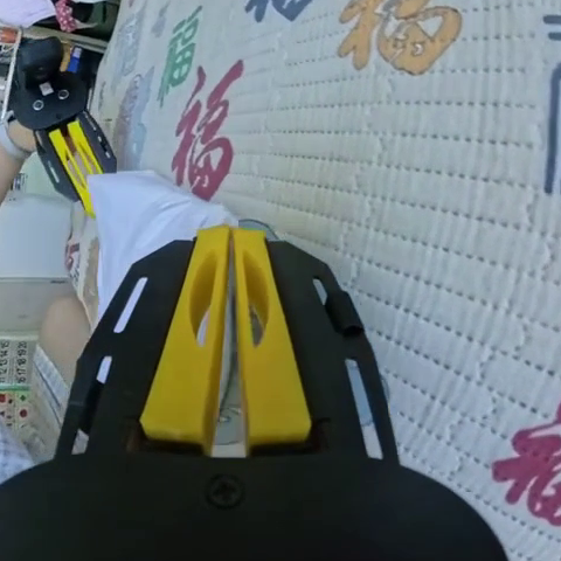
Q: Depth estimate for the spot at (187, 9), please. Answer in centimetres. Round it.
A: 27
Q: Depth estimate for the spot at (216, 81), please. Answer in centimetres. Round it.
A: 22
Q: Depth estimate for the spot at (206, 150), please. Answer in centimetres. Round it.
A: 24
Q: Depth estimate for the spot at (23, 281), please. Answer in centimetres. Round it.
A: 250
Q: Depth estimate for the spot at (482, 404), please. Answer in centimetres. Round it.
A: 10
Q: Depth estimate for the spot at (513, 101), please. Answer in centimetres. Round it.
A: 9
Q: What is the distance between the camera and the spot at (448, 196)? Answer in centimetres. Round it.
A: 11
